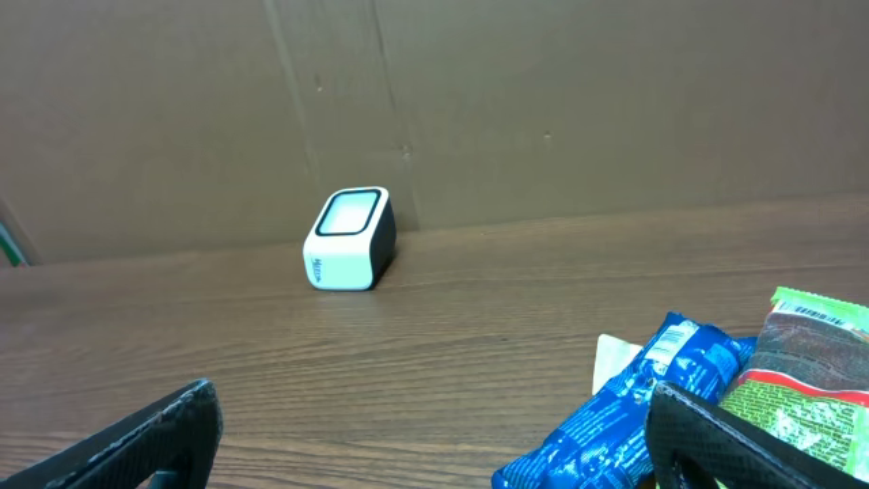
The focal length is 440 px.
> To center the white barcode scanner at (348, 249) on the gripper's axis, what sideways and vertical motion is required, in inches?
Shift 3.9 in left and 5.9 in down.
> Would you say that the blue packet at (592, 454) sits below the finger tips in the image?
Yes.
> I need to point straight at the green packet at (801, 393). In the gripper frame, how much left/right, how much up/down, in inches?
The gripper should go 7.2 in right and 3.4 in down.
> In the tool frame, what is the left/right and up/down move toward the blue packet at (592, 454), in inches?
The sideways and vertical offset from the gripper's axis to the blue packet at (592, 454) is 3.5 in right and 5.4 in down.
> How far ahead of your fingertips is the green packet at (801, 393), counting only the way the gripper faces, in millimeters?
That'd be 96 mm.
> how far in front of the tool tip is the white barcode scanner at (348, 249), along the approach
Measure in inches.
Around 15.4 in forward.
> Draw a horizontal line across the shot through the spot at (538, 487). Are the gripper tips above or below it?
The gripper tips appear above the spot at (538, 487) in the shot.
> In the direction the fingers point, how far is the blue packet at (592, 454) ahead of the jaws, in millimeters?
Looks like 101 mm.
